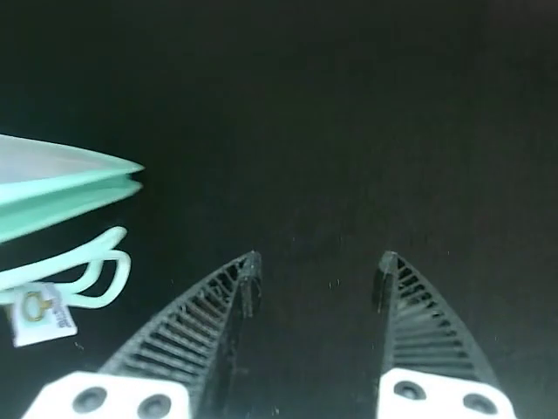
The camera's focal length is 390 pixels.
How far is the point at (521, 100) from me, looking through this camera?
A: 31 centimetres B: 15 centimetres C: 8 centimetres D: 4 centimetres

A

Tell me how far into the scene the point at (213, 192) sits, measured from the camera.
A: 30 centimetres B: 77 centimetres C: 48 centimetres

A

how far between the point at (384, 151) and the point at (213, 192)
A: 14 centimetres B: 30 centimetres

A

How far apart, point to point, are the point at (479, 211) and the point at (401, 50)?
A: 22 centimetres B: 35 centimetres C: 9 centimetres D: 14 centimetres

D

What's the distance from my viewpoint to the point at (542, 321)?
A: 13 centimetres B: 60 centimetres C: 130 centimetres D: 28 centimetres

D

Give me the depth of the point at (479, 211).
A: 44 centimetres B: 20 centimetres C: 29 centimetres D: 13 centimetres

C

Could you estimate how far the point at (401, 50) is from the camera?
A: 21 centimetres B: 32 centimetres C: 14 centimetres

B

